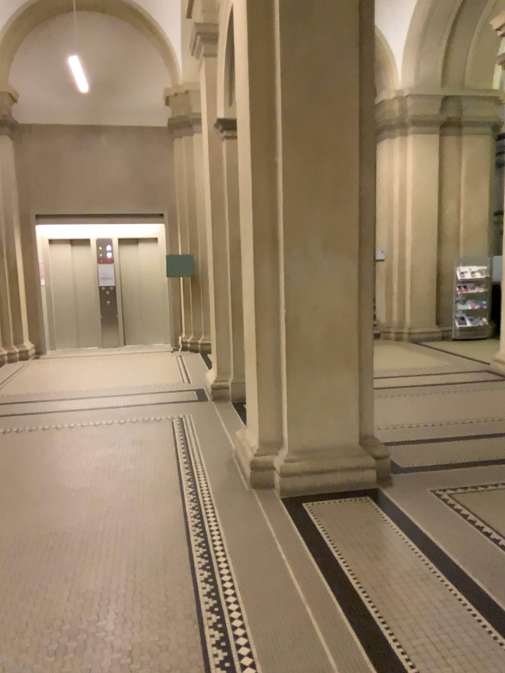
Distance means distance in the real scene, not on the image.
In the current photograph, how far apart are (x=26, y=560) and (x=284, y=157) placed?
2919mm

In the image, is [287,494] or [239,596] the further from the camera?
[287,494]

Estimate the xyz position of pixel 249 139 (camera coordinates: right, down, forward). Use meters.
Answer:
(-0.01, -1.34, 3.91)

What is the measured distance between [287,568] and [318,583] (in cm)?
21

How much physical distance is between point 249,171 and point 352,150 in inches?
28.5

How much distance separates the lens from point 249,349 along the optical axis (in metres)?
4.11

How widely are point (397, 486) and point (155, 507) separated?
5.58 ft

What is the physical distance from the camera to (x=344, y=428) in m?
4.02

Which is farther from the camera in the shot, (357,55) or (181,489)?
(181,489)

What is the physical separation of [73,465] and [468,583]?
307 centimetres

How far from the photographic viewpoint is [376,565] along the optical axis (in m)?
2.94

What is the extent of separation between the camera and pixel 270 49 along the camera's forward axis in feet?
12.2

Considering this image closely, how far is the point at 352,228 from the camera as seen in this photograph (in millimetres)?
3832

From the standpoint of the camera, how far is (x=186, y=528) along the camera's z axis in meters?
3.40

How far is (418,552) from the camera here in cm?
306

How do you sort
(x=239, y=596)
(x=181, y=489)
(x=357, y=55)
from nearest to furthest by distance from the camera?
1. (x=239, y=596)
2. (x=357, y=55)
3. (x=181, y=489)

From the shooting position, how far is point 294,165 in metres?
3.72

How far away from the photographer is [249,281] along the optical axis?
13.2 ft

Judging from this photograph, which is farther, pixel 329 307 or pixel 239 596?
pixel 329 307

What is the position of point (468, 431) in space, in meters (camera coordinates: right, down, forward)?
(1.89, 0.89, 4.83)

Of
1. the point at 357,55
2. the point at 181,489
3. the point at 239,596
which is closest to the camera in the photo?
the point at 239,596

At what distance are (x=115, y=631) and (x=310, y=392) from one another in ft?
6.50

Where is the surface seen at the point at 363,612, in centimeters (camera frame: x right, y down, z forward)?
(51, 131, 255)
